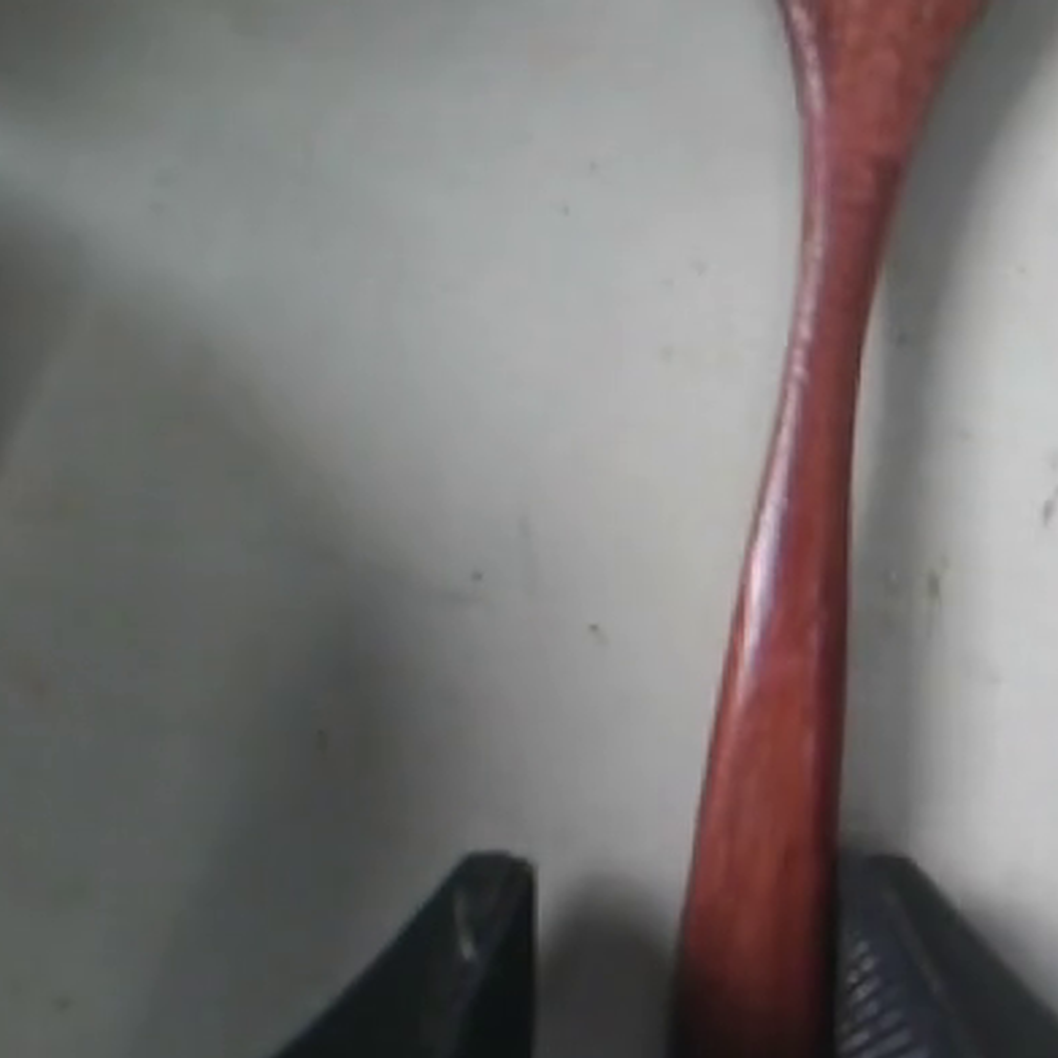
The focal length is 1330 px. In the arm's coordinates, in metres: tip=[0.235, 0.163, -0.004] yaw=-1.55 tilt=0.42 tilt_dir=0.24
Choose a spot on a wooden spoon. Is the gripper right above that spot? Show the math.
Wooden spoon: at (872, 55)
Spot straight below the gripper: (691, 948)
Error right in the picture: about 0.015 m
Error up in the picture: about 0.084 m
Picture right, in the arm's axes = (cos(yaw), sin(yaw)) = (cos(-1.55), sin(-1.55)) = (0.021, -1.000)
Picture up, in the arm's axes = (-sin(yaw), cos(yaw)) = (1.000, 0.021)
Move = error right * picture right + error up * picture up = 0.015 * (0.021, -1.000) + 0.084 * (1.000, 0.021) = (0.084, -0.013) m
New position = tip + move = (0.235, 0.163) + (0.084, -0.013) = (0.319, 0.150) m
Distance to move = sqrt(0.084^2 + (-0.013)^2) = 0.085 m
Lined up (within 0.02 m)? 0.085 >= 0.02, so no
